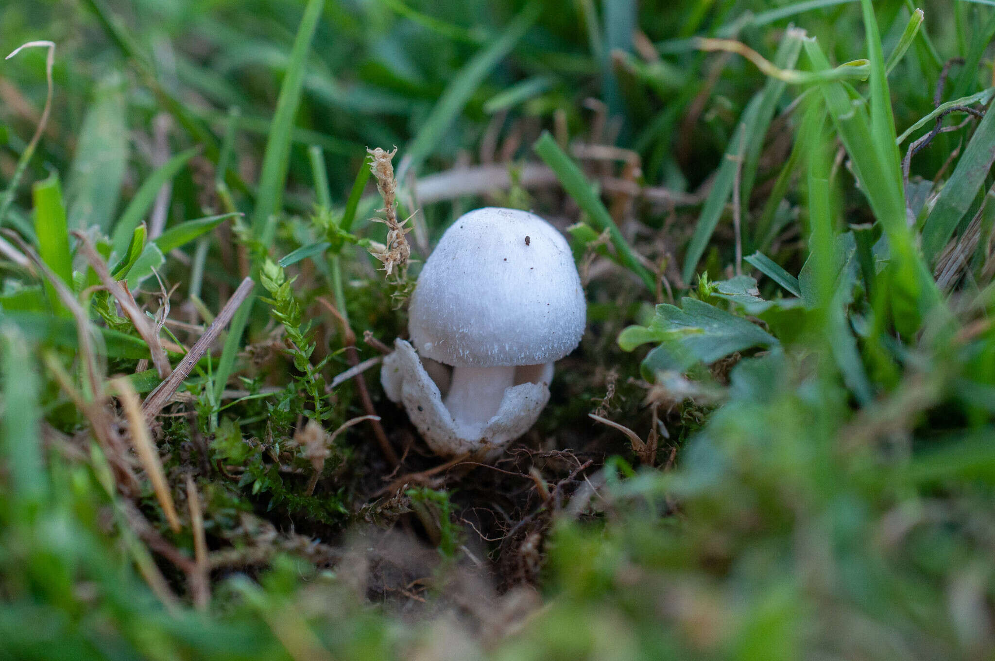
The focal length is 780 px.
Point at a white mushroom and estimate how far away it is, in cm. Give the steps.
Pixel: (487, 329)
Opposite edges: (439, 451), (532, 214)
Size in the image = √((532 - 439)² + (451 - 214)²) = 255 px
Actual size ≈ 4.3 cm
Distance from the camera = focal length · actual size / size in the image = 780 · 4.3 / 255 = 13.2 cm
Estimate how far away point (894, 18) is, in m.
0.158
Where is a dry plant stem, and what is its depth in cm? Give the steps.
Pixel: (361, 384)
Opposite edges: (319, 297), (393, 464)
Size in the image = √((393 - 319)² + (464 - 297)²) = 183 px
Actual size ≈ 3.3 cm
Distance from the camera = focal length · actual size / size in the image = 780 · 3.3 / 183 = 14.1 cm
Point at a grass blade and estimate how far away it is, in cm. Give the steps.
Pixel: (733, 155)
Opposite edges: (684, 279), (797, 32)
Size in the image = √((797 - 684)² + (279 - 32)²) = 272 px
Actual size ≈ 5.4 cm
Distance from the camera = focal length · actual size / size in the image = 780 · 5.4 / 272 = 15.5 cm
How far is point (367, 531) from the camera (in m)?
0.129
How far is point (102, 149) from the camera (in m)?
0.182
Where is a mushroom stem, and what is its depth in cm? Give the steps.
Pixel: (478, 392)
Opposite edges: (450, 413), (513, 366)
Size in the image = √((513 - 450)² + (413 - 366)²) = 79 px
Actual size ≈ 1.5 cm
Distance from the camera = focal length · actual size / size in the image = 780 · 1.5 / 79 = 14.8 cm
